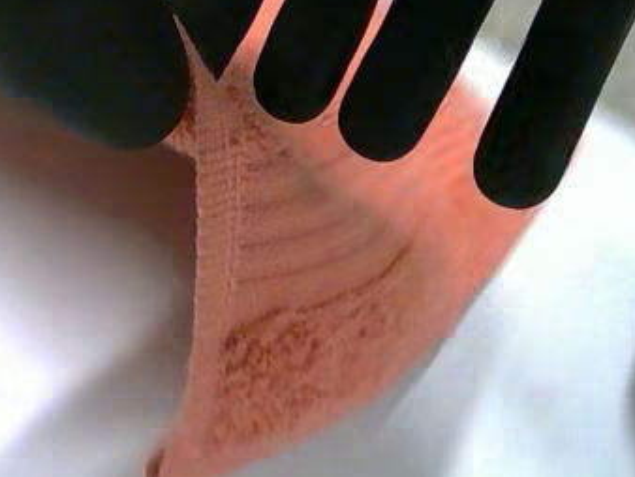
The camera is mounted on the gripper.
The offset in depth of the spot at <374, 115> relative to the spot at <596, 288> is -19.8 cm.
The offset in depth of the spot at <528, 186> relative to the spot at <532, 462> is -10.4 cm.
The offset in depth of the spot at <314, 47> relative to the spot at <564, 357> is -14.5 cm.
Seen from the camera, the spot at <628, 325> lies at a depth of 31.0 cm.
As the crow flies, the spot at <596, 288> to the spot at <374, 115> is 23.1 cm.
